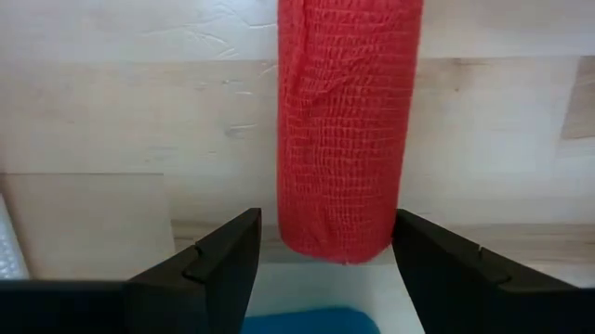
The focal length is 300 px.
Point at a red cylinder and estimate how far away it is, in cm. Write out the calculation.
Position in the image: (349, 121)
Endpoints: (277, 131), (406, 131)
Apparent size = 406 - 277 = 129 px
True size ≈ 3.9 cm
Depth = focal length · true size / apparent size = 300 · 3.9 / 129 = 9.1 cm
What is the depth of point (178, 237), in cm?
13.4
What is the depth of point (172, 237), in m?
0.134
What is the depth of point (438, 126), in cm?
11.6
